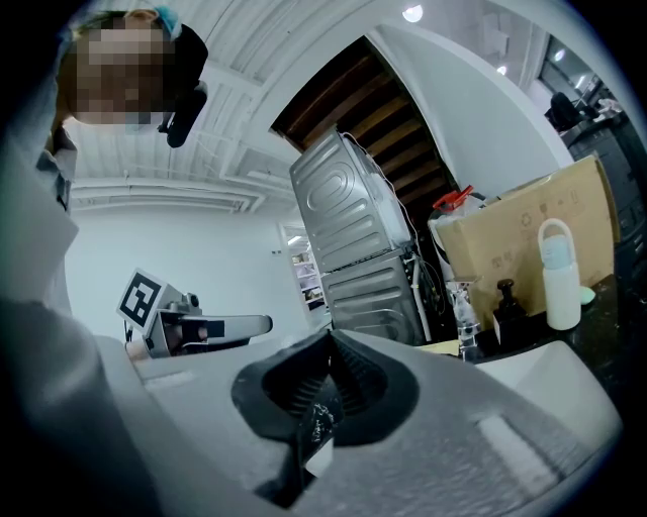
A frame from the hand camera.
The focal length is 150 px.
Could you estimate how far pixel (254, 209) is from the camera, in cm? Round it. 229cm, roughly.
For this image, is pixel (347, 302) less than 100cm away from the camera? Yes.
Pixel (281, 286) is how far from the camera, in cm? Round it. 233cm or so.
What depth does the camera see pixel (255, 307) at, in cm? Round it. 192cm, roughly.
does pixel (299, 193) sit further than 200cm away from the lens No.
